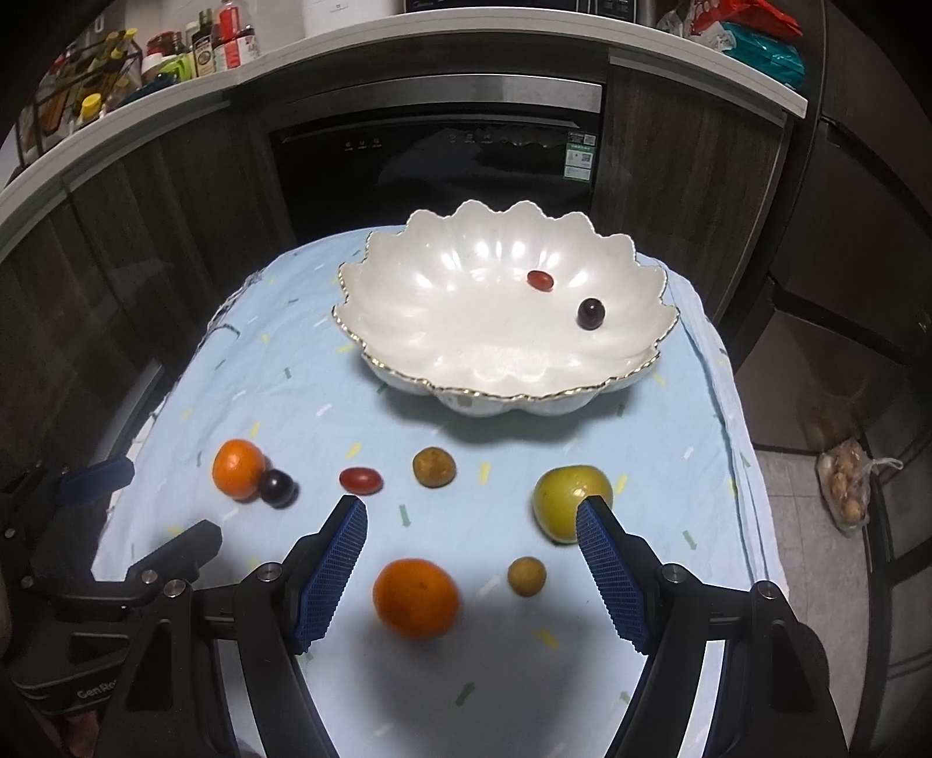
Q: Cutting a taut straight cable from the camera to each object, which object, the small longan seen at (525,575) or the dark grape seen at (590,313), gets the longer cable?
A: the dark grape
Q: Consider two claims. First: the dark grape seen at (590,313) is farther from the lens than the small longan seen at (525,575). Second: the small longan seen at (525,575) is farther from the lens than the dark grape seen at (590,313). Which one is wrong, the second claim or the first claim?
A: the second claim
